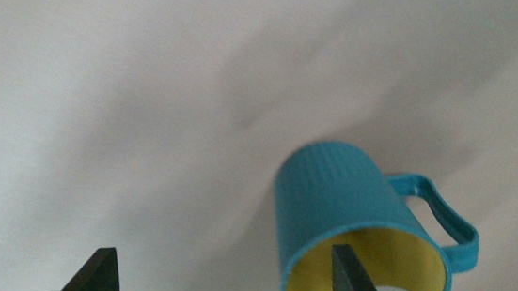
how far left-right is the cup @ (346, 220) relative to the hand 56 mm right
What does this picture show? A teal-blue cup with a yellow inside rests on a plain pale surface, with dark gripper tips at the bottom edge.
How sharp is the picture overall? Soft and slightly blurry
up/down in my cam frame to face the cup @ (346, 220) up
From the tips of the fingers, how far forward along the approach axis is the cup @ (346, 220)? approx. 8 mm
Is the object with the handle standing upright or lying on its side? It appears to be lying on its side.
